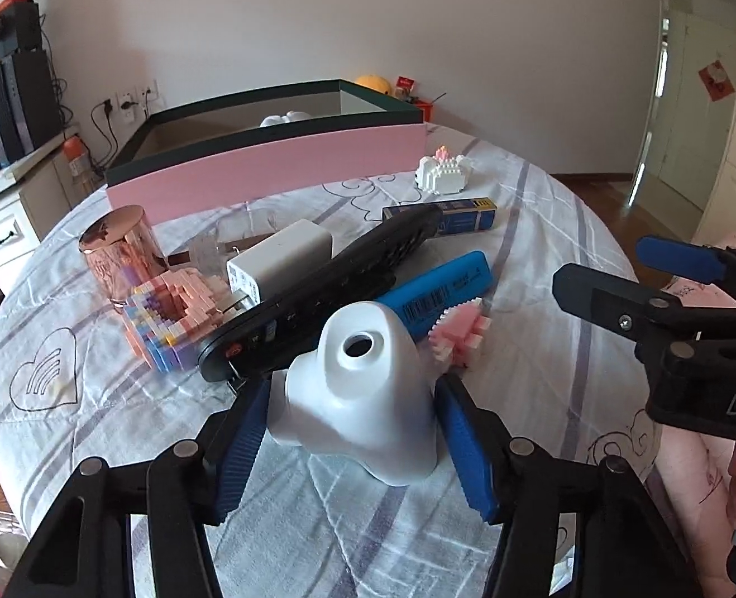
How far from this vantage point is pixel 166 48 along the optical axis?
33.81 inches

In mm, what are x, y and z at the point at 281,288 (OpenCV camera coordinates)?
(-38, -4, 148)

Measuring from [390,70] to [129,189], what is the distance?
140.7 cm

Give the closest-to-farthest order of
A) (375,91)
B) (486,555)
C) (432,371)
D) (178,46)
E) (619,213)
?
(486,555), (432,371), (375,91), (178,46), (619,213)

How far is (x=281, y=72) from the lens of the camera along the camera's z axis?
1.112 metres

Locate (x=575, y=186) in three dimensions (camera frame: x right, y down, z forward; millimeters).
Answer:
(1577, -835, 2156)

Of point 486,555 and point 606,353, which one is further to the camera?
point 606,353

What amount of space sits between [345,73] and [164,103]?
747 millimetres

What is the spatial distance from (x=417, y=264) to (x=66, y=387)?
0.699ft

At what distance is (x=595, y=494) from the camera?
0.058 meters

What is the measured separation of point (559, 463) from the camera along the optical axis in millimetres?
70

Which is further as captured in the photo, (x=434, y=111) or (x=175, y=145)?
(x=434, y=111)

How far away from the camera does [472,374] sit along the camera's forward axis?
0.470 feet

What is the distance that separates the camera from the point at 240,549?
0.088m

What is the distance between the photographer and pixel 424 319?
15.7 centimetres

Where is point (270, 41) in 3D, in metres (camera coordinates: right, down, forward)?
(-0.360, -0.988, 1.006)

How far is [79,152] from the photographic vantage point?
2.469ft

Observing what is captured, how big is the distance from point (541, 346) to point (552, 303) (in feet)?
0.115

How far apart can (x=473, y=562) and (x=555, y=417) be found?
6.9 centimetres

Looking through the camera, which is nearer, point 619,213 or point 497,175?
point 497,175

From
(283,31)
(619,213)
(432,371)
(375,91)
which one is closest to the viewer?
(432,371)

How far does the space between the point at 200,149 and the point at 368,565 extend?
27.4 centimetres

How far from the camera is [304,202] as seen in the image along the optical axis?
0.259 metres
